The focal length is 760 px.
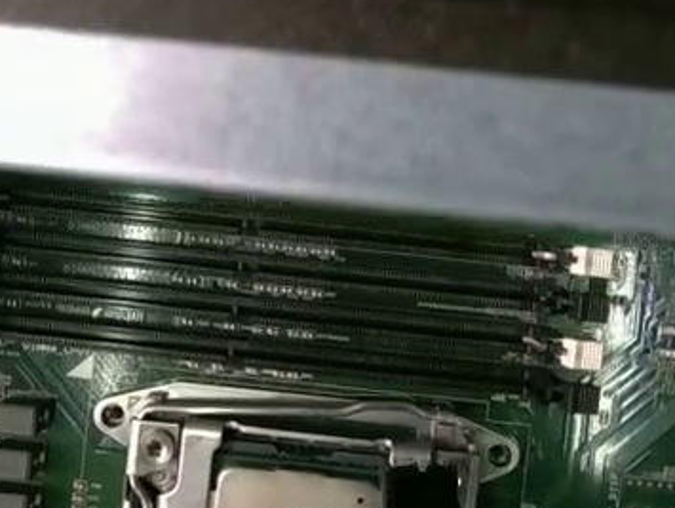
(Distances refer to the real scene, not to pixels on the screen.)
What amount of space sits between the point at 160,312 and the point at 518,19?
16.0 centimetres

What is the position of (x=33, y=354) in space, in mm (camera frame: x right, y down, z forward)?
(-74, 24, 186)

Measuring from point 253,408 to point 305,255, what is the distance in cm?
3.8

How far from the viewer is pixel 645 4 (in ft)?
0.109

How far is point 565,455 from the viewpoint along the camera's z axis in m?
0.186

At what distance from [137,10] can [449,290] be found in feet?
0.505

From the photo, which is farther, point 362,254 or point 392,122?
point 362,254

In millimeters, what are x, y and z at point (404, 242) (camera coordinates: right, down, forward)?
(16, -3, 182)

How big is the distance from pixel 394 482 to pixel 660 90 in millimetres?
124

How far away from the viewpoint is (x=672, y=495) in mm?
186

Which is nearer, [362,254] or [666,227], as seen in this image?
[666,227]

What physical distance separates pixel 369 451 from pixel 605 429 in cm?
5.8

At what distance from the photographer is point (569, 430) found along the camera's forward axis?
0.185 metres

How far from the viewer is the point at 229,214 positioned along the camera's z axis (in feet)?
0.598

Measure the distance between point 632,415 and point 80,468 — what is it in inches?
5.30

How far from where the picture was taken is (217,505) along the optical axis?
180 millimetres

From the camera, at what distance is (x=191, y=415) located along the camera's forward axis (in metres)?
0.182

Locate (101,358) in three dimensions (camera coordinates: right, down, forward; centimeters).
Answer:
(-5.7, 2.5, 18.5)

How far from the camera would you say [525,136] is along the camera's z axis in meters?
0.034

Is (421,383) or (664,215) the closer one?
(664,215)

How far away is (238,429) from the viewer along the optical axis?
18.1cm
